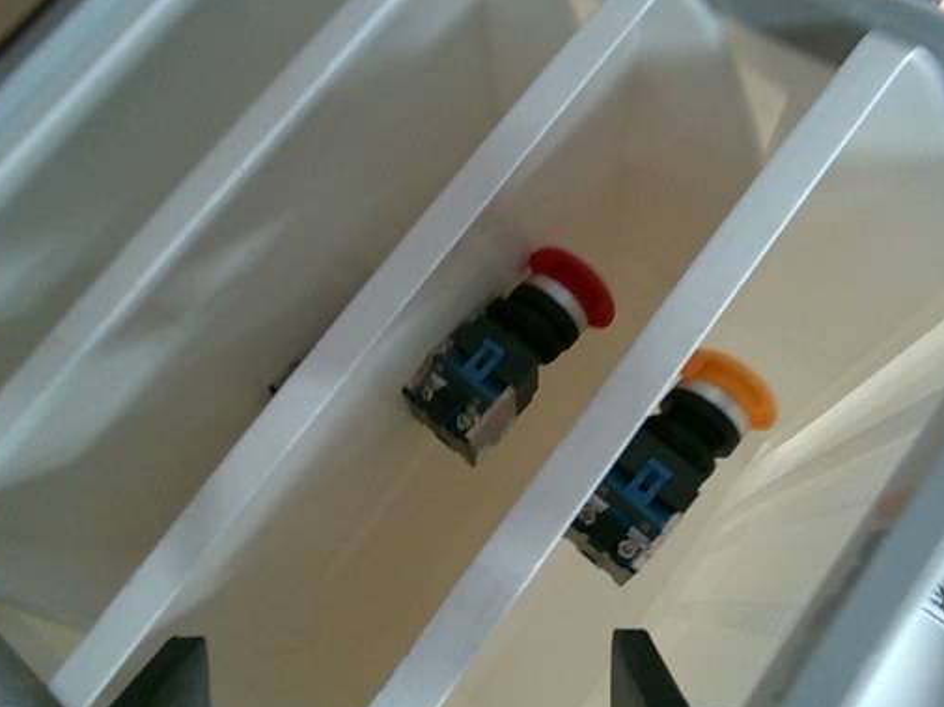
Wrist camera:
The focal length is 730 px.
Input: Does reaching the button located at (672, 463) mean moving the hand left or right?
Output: right
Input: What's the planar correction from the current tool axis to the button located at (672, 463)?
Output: Go 86 millimeters right and 24 millimeters up.
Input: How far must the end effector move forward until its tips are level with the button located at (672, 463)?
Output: It's 97 millimeters.
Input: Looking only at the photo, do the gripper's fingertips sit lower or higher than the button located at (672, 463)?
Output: The gripper's fingertips are lower in the photo.
